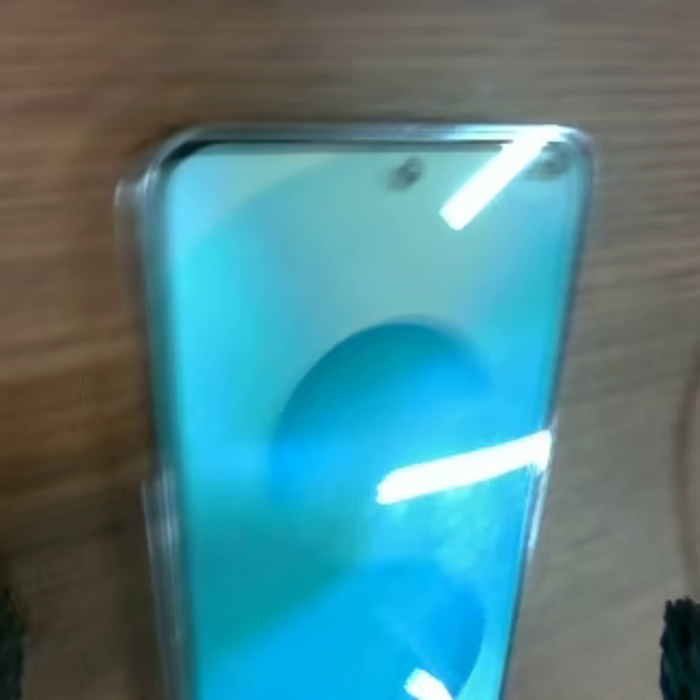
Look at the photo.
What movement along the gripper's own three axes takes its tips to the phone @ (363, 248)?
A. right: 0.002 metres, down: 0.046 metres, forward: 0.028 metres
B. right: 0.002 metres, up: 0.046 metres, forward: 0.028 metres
B
